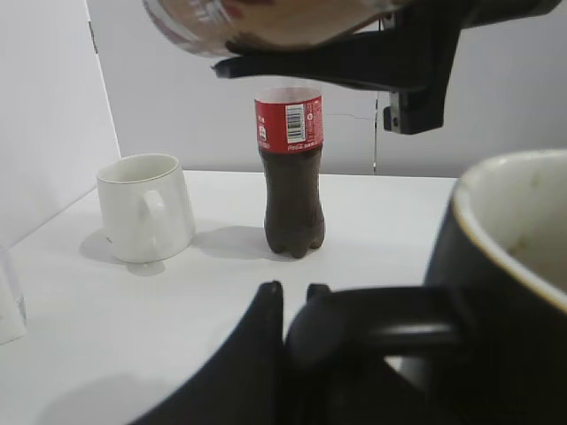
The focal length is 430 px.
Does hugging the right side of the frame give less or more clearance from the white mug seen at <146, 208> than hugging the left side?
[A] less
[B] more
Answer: [B] more
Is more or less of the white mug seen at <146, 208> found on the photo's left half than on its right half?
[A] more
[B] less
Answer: [A] more
